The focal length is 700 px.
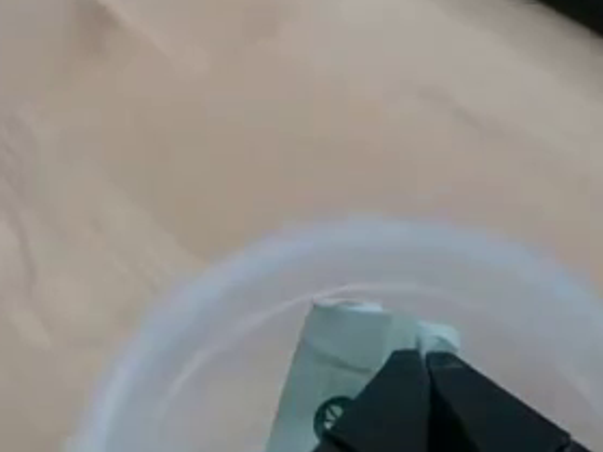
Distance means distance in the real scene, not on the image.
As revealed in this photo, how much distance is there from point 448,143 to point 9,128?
5.56 inches

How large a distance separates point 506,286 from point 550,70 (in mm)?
129

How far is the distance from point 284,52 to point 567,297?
0.153m

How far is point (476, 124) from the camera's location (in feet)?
0.736

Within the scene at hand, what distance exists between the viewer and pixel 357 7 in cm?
26.1

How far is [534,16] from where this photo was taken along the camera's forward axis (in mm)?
253

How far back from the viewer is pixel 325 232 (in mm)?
138

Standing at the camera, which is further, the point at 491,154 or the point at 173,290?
the point at 491,154

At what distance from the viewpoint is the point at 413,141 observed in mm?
222

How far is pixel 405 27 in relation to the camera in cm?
25.3

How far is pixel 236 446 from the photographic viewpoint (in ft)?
0.551

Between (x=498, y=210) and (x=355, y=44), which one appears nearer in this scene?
(x=498, y=210)

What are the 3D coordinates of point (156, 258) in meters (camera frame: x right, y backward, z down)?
(-0.041, -0.202, 0.009)

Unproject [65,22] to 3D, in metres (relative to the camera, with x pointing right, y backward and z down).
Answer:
(-0.085, -0.266, -0.074)

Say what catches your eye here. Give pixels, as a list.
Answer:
- packet (331, 368)
- clear cup (156, 409)

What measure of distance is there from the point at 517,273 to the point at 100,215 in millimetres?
129

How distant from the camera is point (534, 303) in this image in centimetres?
13.0

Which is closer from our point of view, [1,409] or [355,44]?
[1,409]
